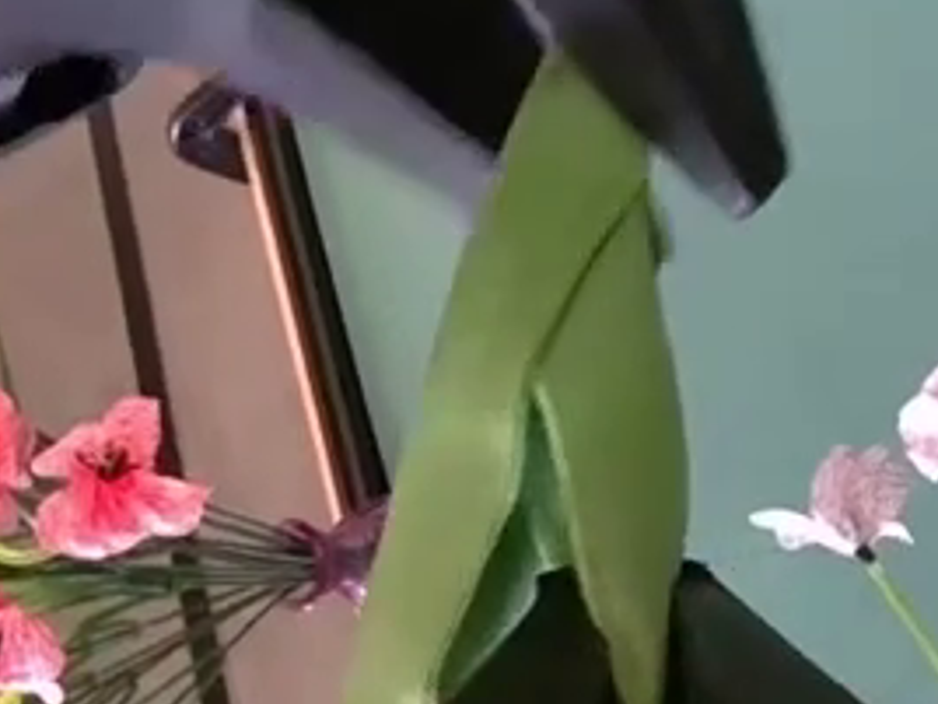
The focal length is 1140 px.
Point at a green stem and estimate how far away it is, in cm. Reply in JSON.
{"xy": [561, 383], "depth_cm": 10.0}
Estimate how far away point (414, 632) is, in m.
0.10
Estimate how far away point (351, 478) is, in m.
0.57
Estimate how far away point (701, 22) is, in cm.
11.0
